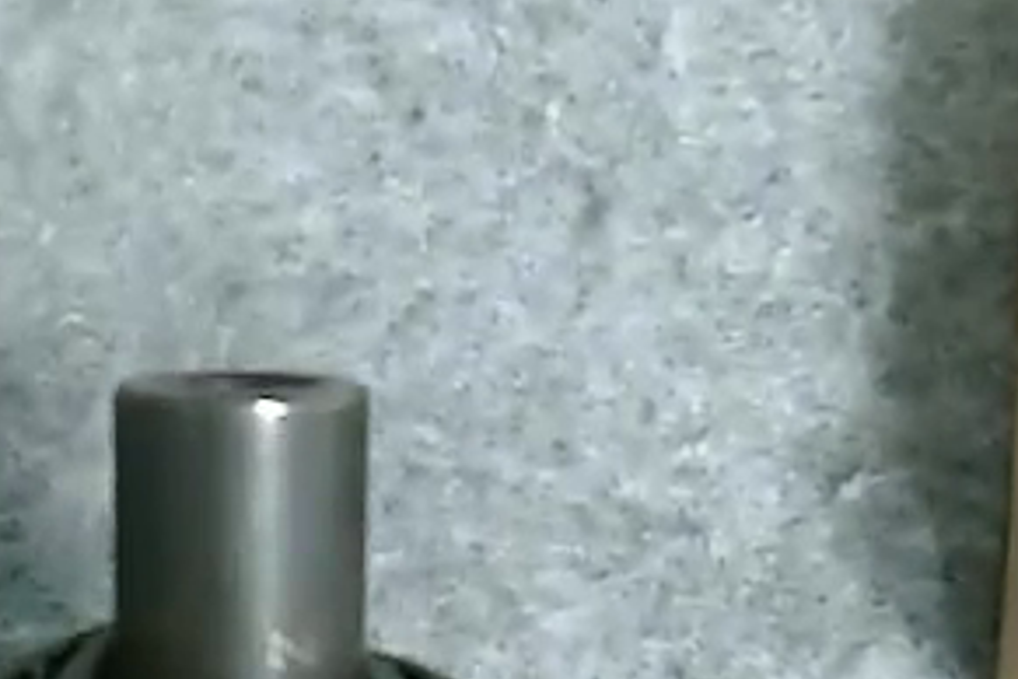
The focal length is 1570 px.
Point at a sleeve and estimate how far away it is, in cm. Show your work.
Location: (243, 561)
Edge pixels: (113, 631), (365, 631)
Span in pixels = 365 - 113 = 252 px
True span ≈ 1.8 cm
Depth = focal length * true span / span in pixels = 1570 * 1.8 / 252 = 11.2 cm
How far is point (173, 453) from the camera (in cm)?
10.5
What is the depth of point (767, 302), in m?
0.212
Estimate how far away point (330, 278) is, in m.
0.205
